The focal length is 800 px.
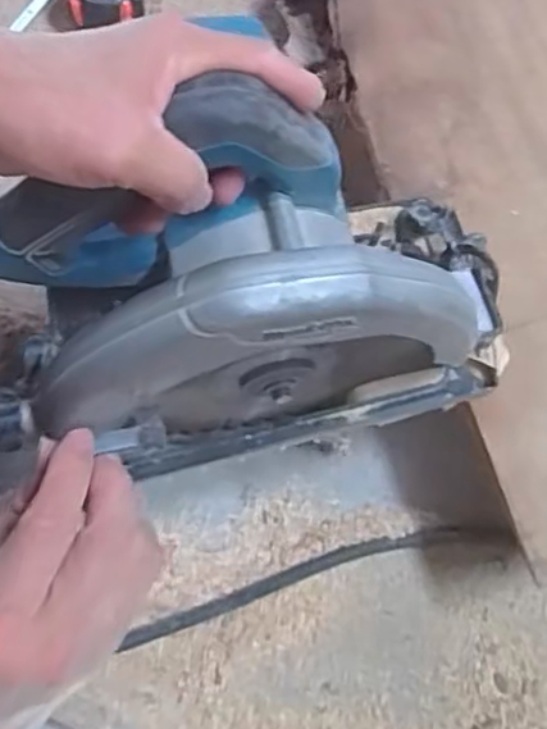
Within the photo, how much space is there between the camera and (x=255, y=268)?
0.312 metres

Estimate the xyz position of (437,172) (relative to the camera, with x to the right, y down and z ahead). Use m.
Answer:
(0.108, -0.127, 0.503)

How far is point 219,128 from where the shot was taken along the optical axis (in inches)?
12.28

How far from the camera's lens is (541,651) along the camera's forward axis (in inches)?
19.64

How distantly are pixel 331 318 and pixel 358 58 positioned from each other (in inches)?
11.47

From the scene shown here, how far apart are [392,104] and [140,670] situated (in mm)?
379

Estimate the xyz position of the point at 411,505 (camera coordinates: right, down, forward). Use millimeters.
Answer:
(89, 83, 525)

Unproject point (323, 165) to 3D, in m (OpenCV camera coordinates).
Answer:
(0.023, -0.092, 0.356)

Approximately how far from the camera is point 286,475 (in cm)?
54.1

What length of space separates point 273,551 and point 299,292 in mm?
250

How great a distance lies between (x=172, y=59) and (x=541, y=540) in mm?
311

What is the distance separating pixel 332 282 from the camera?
31.8cm

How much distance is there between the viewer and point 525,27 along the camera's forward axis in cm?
52.8

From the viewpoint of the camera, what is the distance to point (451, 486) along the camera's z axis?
0.542 meters

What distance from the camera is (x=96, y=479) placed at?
359mm

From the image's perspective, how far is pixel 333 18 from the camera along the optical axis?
549 millimetres
